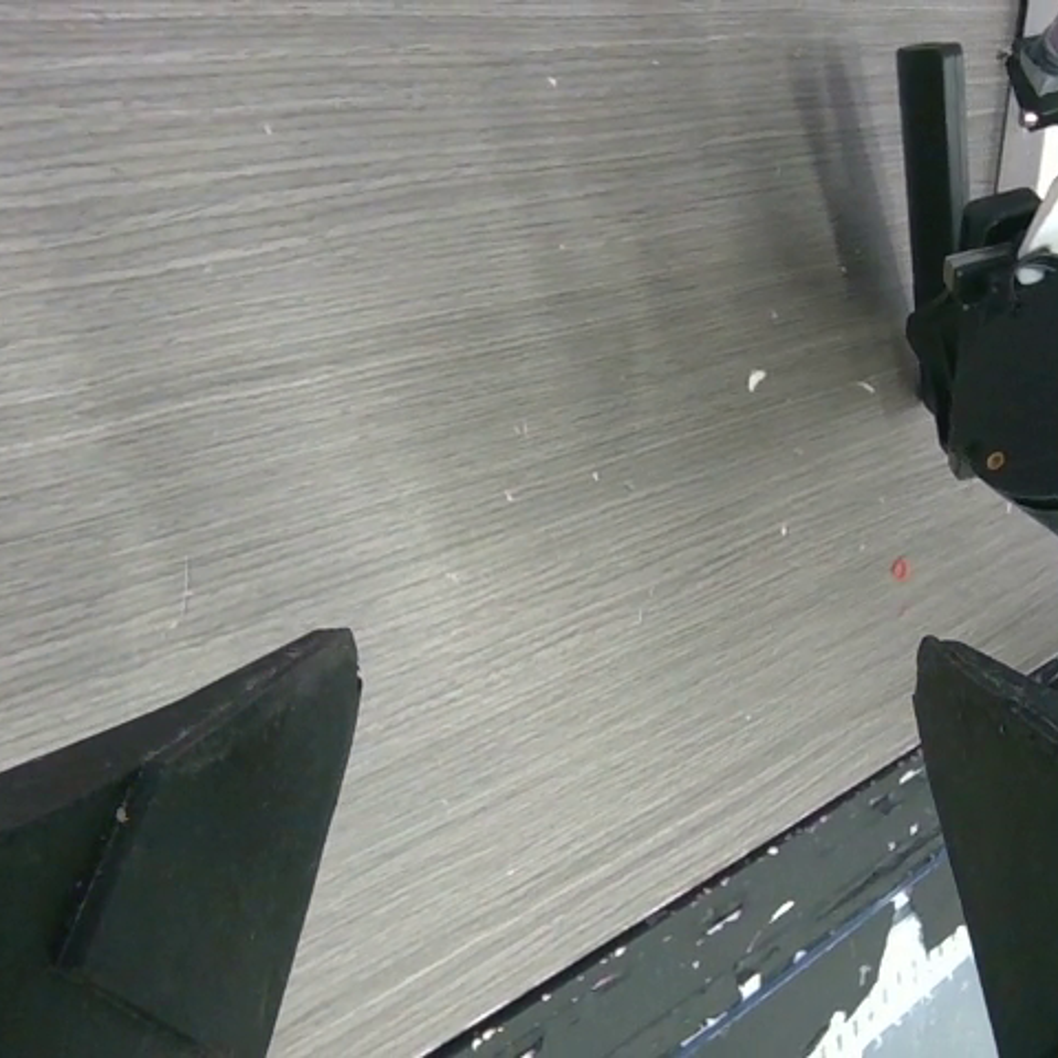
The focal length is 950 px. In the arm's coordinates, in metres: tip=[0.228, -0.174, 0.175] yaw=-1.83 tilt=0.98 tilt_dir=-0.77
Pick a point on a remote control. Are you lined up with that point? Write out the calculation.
Remote control: pixel (931, 133)
Spot straight below the gripper: (311, 565)
Offset right in the image ≈ 0.177 m
Offset up in the image ≈ 0.139 m
Image right, in the arm's axes = (cos(yaw), sin(yaw)) = (cos(-1.83), sin(-1.83)) = (-0.256, -0.967)
Image up, in the arm's axes = (-sin(yaw), cos(yaw)) = (0.967, -0.256)
Move = offset right · image right + offset up · image up = 0.177 · (-0.256, -0.967) + 0.139 · (0.967, -0.256) = (0.089, -0.207) m
New position = tip + move = (0.228, -0.174) + (0.089, -0.207) = (0.317, -0.381) m
Length of the move = √(0.089² + (-0.207)²) = 0.225 m
Lined up (within 0.02 m)? 0.225 ≥ 0.02, so no
